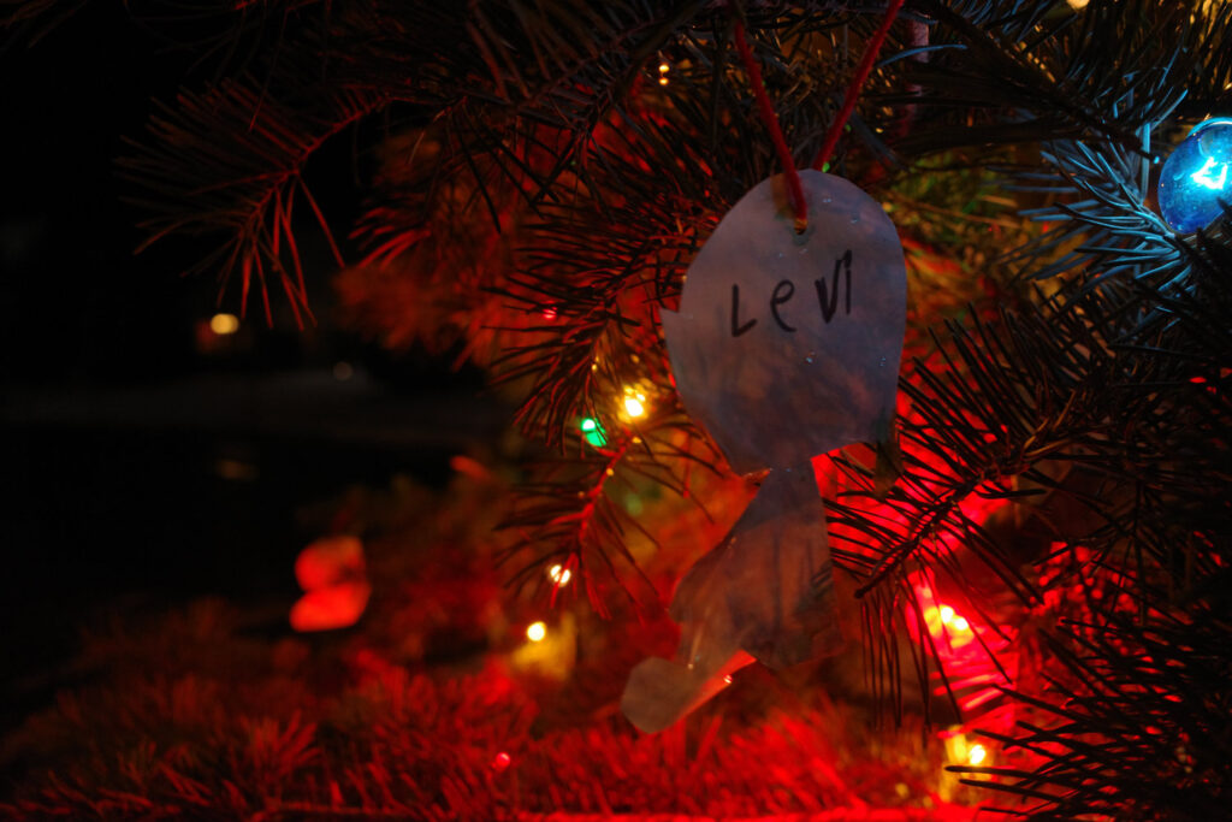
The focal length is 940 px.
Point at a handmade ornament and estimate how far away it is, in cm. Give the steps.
Location: (774, 413)
Edge pixels: (670, 723), (828, 176)
Apparent span = √((828 − 670)² + (723 − 176)²) = 569 px
Actual span ≈ 12.0 cm
Distance = focal length × actual span / apparent span = 940 × 12.0 / 569 = 19.8 cm
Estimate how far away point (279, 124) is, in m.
0.256
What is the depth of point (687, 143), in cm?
25.2
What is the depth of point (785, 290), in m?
0.199
